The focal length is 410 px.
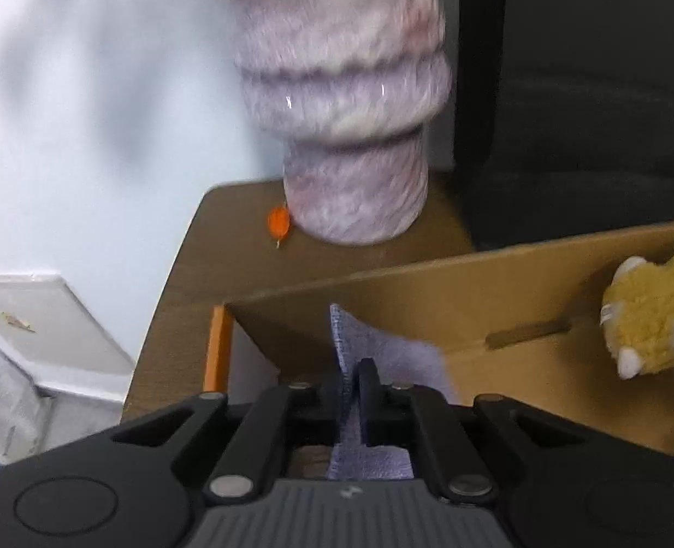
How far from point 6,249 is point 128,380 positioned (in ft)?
1.40

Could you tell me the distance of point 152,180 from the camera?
400 mm

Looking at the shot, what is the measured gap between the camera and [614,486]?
0.05 metres

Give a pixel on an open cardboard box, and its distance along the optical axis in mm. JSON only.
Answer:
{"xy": [495, 294], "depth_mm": 196}

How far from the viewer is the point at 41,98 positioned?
1.048ft

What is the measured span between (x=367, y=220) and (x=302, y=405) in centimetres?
18.8

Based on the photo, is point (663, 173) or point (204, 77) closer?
point (663, 173)

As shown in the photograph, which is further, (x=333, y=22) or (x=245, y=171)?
(x=245, y=171)

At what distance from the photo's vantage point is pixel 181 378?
0.24 metres

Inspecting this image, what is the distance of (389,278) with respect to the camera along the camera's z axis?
18.2 centimetres

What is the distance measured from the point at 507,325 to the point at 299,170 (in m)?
0.16

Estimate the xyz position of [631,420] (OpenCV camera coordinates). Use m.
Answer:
(0.163, 0.083, 0.173)

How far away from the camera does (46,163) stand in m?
0.38

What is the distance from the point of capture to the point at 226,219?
0.33 metres

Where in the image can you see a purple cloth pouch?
(385,360)

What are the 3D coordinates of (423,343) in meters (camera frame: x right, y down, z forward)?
(0.046, 0.038, 0.216)

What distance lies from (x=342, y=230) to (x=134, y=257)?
34.5 cm

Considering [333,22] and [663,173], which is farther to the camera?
[663,173]

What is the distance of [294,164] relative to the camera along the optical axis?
0.27m
